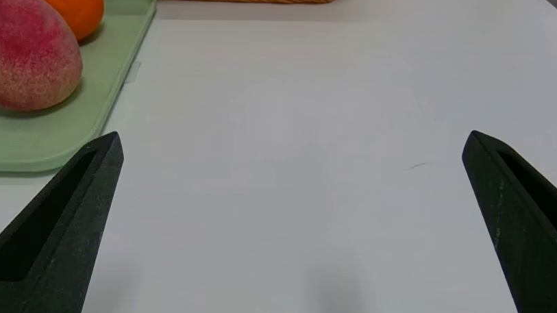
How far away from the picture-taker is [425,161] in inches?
10.99

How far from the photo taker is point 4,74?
0.859 feet

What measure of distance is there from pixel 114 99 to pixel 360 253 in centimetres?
20.6

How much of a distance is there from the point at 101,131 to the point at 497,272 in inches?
9.52

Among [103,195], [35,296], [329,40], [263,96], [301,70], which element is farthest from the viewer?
[329,40]

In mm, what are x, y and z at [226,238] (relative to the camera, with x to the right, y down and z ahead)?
(-27, 42, 224)

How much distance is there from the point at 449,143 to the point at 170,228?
0.610 ft

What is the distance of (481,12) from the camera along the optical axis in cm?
46.8

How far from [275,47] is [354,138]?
0.137 metres

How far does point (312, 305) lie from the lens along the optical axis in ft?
0.645

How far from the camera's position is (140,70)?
0.352m

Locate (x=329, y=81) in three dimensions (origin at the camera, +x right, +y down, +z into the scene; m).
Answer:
(0.039, -0.058, 0.350)

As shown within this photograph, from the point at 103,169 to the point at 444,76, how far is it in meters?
0.315

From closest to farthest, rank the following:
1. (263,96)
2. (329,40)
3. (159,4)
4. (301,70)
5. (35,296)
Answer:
1. (35,296)
2. (263,96)
3. (301,70)
4. (329,40)
5. (159,4)

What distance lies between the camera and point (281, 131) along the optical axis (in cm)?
29.6

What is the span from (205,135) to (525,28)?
340 millimetres

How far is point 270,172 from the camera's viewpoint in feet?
0.869

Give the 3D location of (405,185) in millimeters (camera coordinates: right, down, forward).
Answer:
(73, 17, 261)

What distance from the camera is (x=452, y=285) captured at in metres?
0.210

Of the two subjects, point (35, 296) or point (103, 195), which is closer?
point (35, 296)

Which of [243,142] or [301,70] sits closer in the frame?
[243,142]

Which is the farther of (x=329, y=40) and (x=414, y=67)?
(x=329, y=40)

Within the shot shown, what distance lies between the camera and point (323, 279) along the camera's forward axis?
0.208 metres
